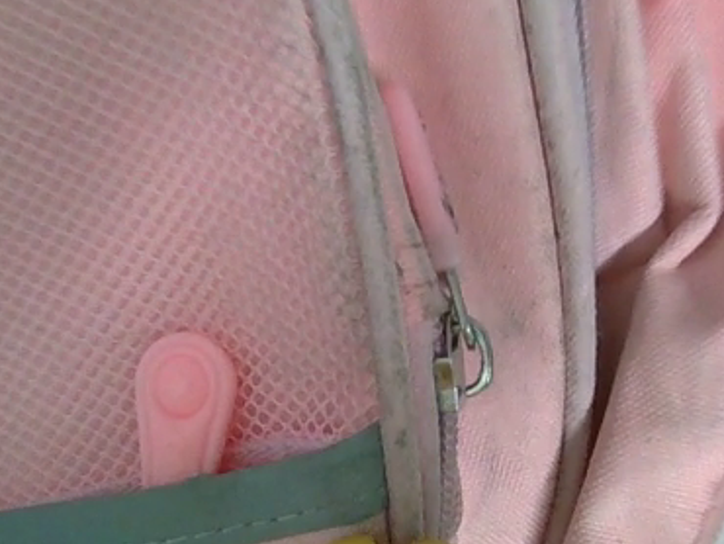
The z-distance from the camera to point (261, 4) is four inches.
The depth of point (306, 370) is four inches.
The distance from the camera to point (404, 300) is four inches.
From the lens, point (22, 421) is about four inches away.
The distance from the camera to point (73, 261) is four inches.
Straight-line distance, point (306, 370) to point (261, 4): two inches.
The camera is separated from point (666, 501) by five inches.
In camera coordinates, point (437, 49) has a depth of four inches.
